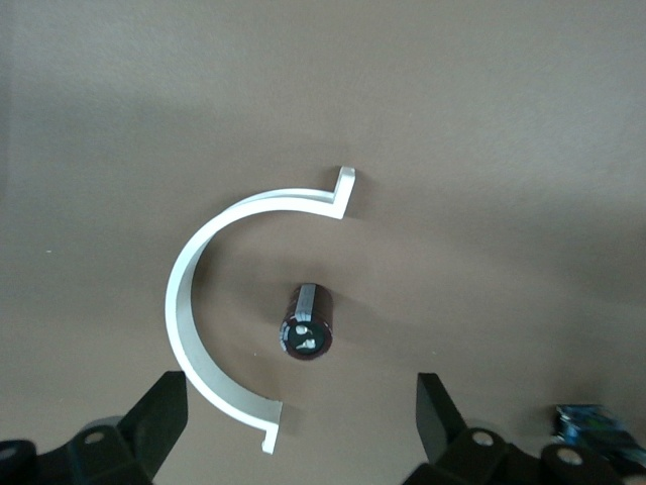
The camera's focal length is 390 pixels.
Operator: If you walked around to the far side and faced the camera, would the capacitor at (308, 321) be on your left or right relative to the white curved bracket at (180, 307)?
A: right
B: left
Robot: B: left
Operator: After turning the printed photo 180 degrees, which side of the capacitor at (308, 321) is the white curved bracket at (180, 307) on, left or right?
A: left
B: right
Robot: B: right
